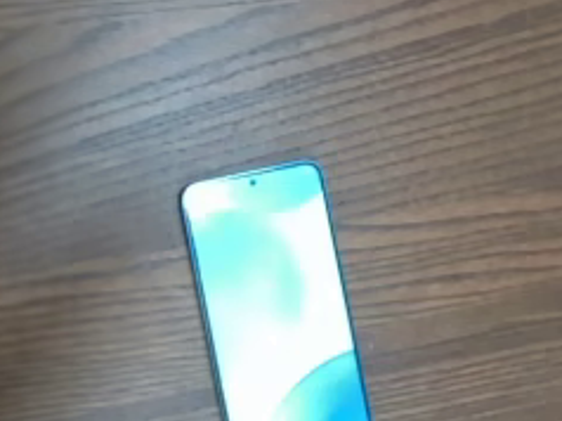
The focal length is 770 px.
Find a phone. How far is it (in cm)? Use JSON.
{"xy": [279, 329], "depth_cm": 39.1}
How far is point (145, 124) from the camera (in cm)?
39.4
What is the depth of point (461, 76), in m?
0.433
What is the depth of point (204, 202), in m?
0.389
